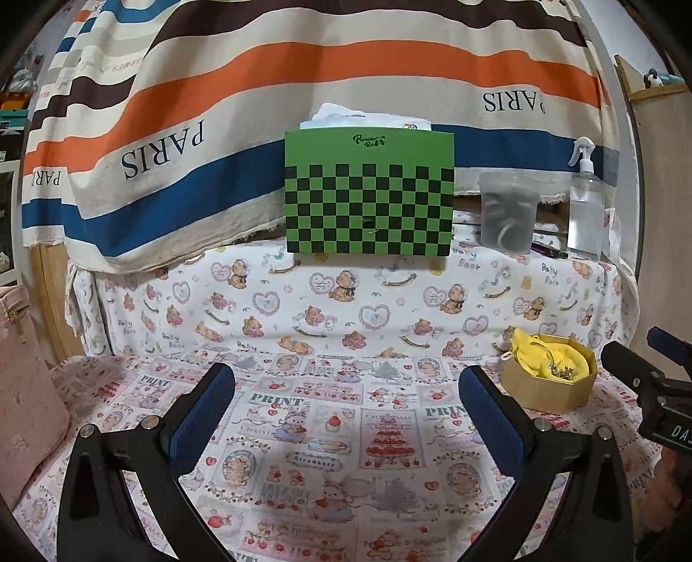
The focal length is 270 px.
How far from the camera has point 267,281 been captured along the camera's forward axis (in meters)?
0.311

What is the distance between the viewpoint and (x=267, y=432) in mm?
204

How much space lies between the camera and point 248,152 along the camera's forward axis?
0.912 ft

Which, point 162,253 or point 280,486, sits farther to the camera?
point 162,253

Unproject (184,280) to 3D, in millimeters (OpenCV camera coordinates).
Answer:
(-221, -12, 319)

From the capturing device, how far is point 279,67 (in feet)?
0.789

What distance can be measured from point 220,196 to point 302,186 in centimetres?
11.4

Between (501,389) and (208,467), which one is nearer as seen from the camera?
(208,467)

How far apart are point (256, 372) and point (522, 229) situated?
0.384m

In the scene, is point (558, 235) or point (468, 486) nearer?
point (468, 486)

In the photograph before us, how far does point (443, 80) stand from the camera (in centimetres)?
28.1

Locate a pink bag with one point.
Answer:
(26, 389)

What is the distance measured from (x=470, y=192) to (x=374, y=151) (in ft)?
0.673

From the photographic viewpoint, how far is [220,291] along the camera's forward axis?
32.2 cm

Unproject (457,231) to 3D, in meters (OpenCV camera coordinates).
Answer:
(0.175, -0.088, 0.381)

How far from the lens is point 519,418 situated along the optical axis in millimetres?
64

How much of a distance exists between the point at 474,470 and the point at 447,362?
0.165 metres

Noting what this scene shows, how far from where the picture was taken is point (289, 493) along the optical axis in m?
0.145

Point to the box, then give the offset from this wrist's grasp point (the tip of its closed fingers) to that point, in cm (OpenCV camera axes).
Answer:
(547, 387), offset (20.6, 6.5, 6.7)
